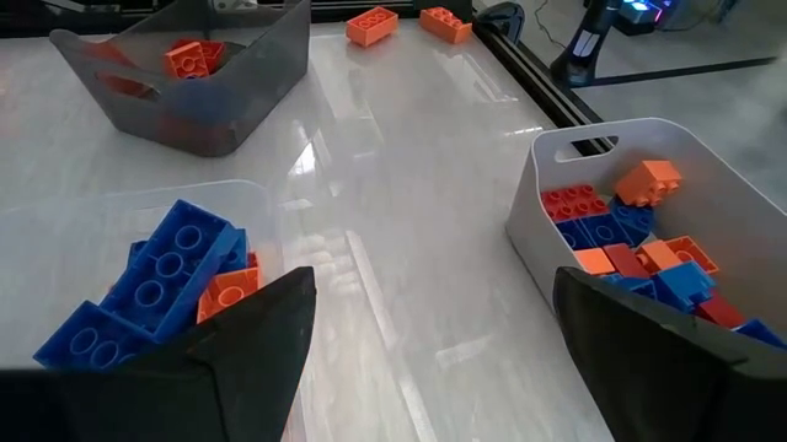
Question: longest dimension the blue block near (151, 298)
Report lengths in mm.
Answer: 63 millimeters

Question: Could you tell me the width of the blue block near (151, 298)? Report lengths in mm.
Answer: 38 millimeters

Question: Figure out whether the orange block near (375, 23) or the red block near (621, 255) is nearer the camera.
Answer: the red block

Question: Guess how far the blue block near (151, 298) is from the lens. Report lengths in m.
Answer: 0.195 meters

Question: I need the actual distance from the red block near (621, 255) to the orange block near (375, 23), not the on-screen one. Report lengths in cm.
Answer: 38.5 centimeters

